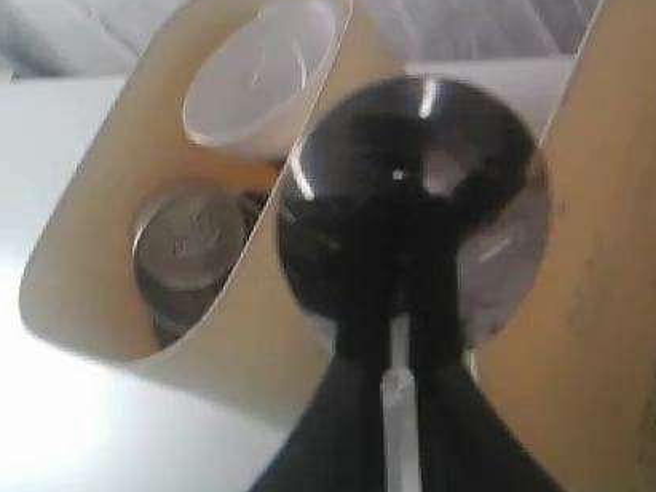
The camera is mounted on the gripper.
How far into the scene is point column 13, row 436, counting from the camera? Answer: I'd estimate 63.1 centimetres.
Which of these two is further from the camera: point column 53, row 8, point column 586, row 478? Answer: Point column 53, row 8, I'd say.
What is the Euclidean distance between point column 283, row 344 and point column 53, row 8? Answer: It comes to 59.6 centimetres.
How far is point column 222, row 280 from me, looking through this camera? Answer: Approximately 47.5 centimetres.
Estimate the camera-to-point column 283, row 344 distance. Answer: Approximately 39.0 centimetres.
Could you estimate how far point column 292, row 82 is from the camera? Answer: Approximately 50.3 centimetres.
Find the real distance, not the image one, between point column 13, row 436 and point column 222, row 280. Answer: Around 26.8 centimetres, point to point.
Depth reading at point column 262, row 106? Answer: Roughly 50.8 centimetres from the viewpoint.
